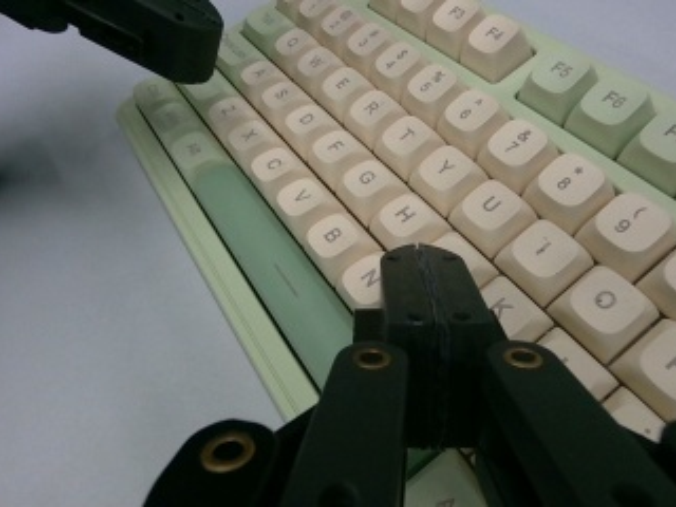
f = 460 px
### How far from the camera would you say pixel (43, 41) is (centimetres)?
31.3cm

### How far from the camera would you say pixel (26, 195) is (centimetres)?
23.0cm

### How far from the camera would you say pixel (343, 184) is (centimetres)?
14.2cm

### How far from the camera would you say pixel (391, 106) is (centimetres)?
15.2cm

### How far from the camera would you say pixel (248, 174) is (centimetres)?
16.1cm

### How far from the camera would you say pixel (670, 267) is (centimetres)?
9.7cm

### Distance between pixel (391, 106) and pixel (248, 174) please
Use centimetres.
5.4cm

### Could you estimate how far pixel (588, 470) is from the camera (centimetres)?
4.5cm

